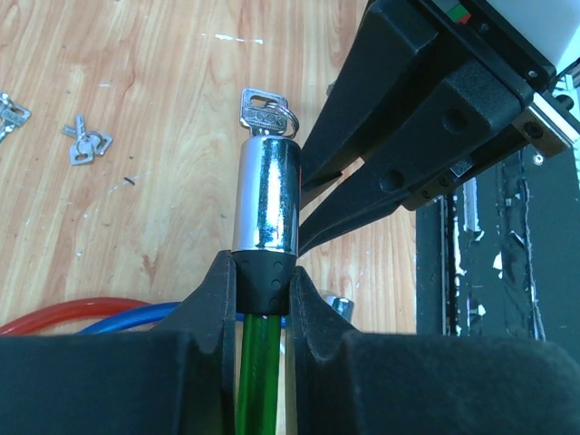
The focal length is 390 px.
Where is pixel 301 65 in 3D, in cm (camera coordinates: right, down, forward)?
(1.0, -13.7, 35.4)

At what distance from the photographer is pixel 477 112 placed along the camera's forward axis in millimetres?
111

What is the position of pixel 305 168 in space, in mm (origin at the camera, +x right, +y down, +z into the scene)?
(6, -20, 158)

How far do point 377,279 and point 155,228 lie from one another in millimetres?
173

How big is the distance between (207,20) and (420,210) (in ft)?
0.835

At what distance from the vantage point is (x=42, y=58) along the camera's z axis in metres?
0.317

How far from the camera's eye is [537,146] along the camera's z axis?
0.407 feet

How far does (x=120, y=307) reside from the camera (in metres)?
0.263

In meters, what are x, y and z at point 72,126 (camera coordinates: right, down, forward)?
(-0.174, -0.073, 0.303)

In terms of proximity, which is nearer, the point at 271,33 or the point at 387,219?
the point at 387,219

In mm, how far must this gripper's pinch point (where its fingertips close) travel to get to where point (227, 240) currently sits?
152

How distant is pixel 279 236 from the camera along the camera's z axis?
121 millimetres

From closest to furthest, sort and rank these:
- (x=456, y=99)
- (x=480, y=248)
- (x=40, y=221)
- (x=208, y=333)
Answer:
1. (x=208, y=333)
2. (x=456, y=99)
3. (x=40, y=221)
4. (x=480, y=248)

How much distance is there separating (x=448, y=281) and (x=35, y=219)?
32.0 centimetres

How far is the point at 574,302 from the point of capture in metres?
0.322

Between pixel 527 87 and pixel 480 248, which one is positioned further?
pixel 480 248

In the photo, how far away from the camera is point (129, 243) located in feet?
0.929

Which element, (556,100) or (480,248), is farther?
(480,248)

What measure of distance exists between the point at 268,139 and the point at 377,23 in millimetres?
47

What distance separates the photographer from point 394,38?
0.381 feet

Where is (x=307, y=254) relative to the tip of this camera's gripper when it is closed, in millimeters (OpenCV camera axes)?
(21, 8, 153)

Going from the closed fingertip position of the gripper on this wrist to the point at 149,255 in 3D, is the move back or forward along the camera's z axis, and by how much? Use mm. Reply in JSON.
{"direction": "forward", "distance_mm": 134}

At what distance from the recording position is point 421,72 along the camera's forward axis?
0.131 m

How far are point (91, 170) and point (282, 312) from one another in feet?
0.793

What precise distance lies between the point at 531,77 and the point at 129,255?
259 mm

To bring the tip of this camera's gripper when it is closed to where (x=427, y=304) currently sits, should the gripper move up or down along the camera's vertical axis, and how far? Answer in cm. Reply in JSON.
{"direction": "down", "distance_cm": 4.7}

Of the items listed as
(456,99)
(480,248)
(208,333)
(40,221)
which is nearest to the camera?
(208,333)
